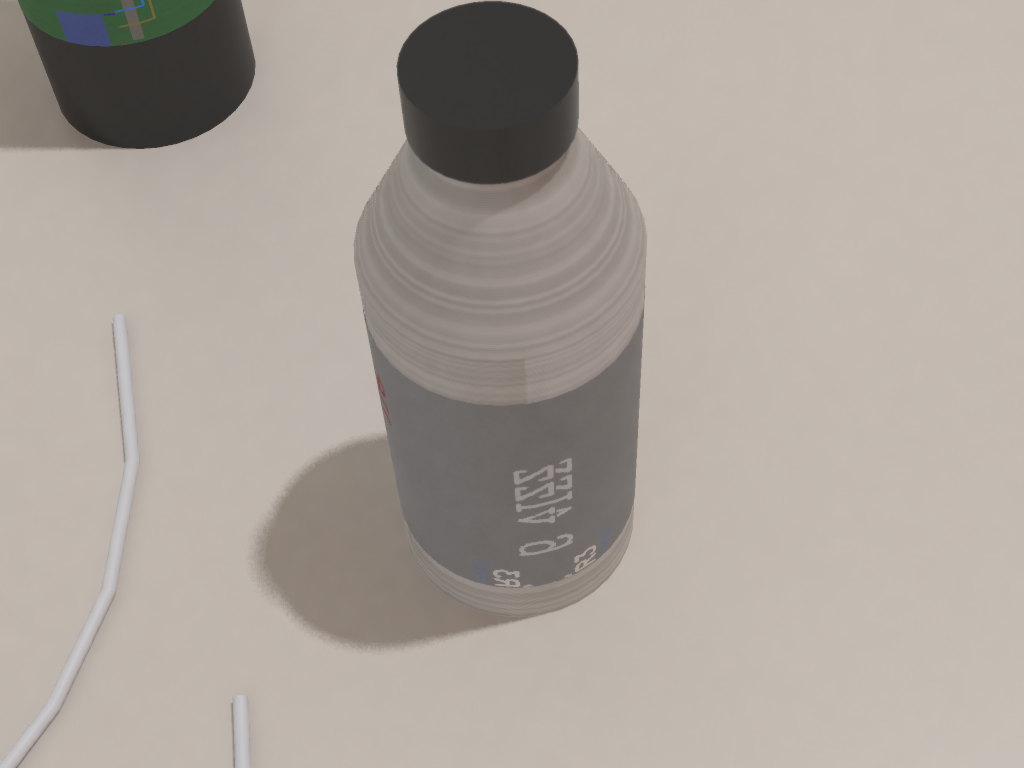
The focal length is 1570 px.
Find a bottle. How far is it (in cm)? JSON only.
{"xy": [505, 316], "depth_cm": 27.5}
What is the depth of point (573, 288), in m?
0.277
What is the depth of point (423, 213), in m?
0.271
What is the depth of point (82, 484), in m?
0.390
